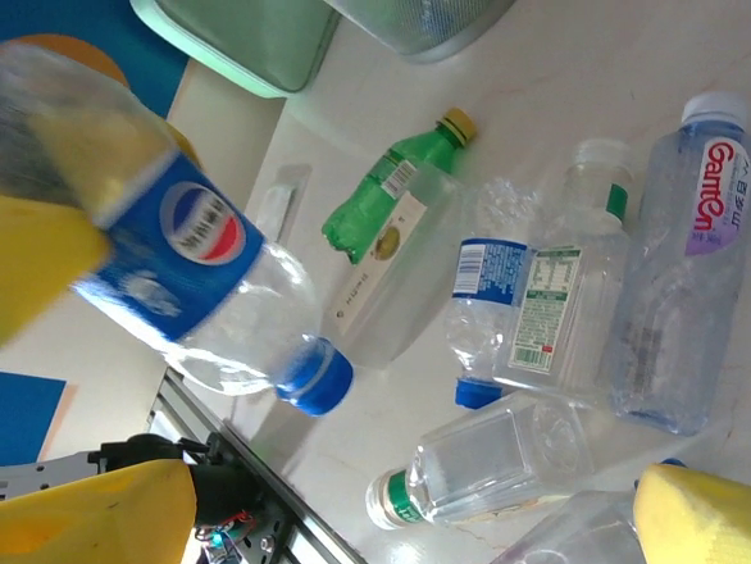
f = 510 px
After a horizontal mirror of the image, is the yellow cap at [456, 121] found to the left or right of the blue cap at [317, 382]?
left

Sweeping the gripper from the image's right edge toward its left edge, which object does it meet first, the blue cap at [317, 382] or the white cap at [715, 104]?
the white cap

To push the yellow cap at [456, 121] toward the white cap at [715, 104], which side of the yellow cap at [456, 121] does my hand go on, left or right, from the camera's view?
left

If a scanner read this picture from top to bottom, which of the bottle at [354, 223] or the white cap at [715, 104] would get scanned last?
the bottle

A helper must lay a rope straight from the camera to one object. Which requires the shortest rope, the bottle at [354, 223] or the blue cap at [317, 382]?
the blue cap

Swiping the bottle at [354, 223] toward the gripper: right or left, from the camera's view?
right

